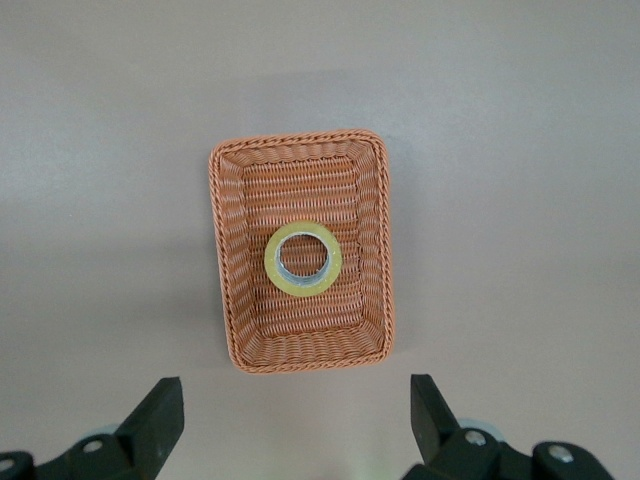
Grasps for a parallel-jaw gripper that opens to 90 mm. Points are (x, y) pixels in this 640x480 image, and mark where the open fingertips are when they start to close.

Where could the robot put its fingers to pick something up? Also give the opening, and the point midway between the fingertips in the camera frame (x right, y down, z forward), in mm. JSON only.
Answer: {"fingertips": [[317, 258], [346, 262]], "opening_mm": 45, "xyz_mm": [15, 29, 597]}

